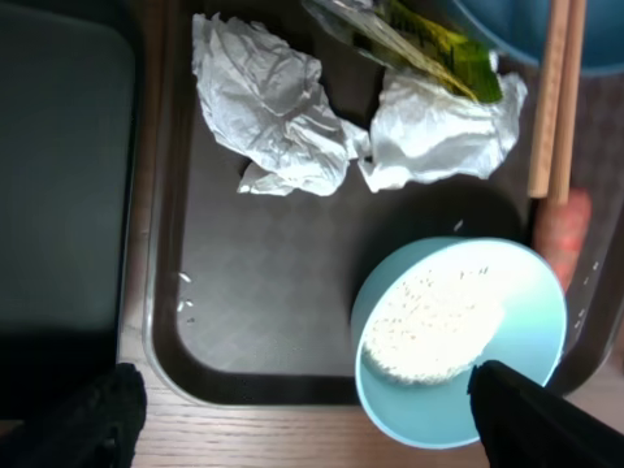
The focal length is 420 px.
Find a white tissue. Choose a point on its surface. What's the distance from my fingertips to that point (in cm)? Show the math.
Where the fingertips would meet: at (300, 384), depth ~ 9.5 cm
White tissue: at (271, 118), depth ~ 18.4 cm
Forward = object depth - fingertip depth = 18.4 - 9.5 = 8.9 cm
Right of the fingertips ~ -1.4 cm
Down from the fingertips ~ -8.4 cm
Distance = sqrt(forward**2 + right**2 + down**2) = sqrt(8.9**2 + (-1.4)**2 + (-8.4)**2) = 12.3 cm
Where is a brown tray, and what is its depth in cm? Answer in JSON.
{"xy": [277, 255], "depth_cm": 23.2}
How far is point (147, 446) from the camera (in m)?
0.250
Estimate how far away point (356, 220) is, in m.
0.236
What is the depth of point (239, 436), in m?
0.262
